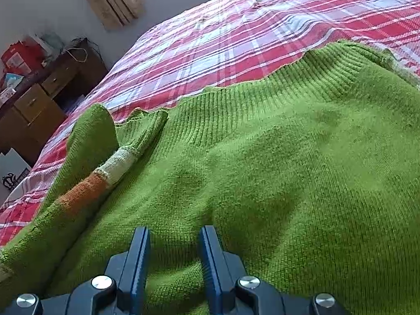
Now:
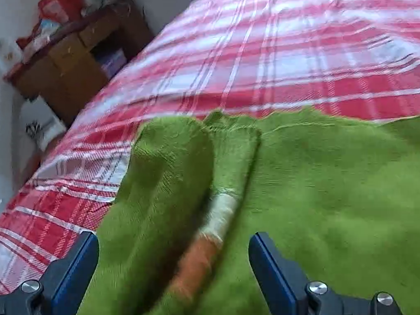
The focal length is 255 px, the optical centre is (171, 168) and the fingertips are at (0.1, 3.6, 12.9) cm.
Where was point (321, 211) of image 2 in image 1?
[204, 146]
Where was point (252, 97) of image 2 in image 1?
[169, 94]
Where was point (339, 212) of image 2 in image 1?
[220, 142]
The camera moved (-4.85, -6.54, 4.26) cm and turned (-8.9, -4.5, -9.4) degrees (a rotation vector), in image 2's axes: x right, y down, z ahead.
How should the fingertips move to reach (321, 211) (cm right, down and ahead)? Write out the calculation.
In image 1: (204, 146)
Lens distortion: too large to triangulate
Estimated depth ~ 13.6 cm
Right of the camera ~ 9.2 cm
Down from the camera ~ 2.6 cm
Offset = (right, down, depth) - fingertips = (9.2, 2.6, 13.6) - (0.1, 3.6, 12.9) = (9.1, -1.0, 0.7) cm
Is that point where the fingertips would close? no
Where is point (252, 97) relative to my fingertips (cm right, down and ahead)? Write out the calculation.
In image 1: (169, 94)
Lens distortion: too large to triangulate
Estimated depth ~ 26.7 cm
Right of the camera ~ 9.1 cm
Down from the camera ~ -8.0 cm
Offset = (right, down, depth) - fingertips = (9.1, -8.0, 26.7) - (0.1, 3.6, 12.9) = (9.0, -11.6, 13.8) cm
Is that point where the fingertips would close? no
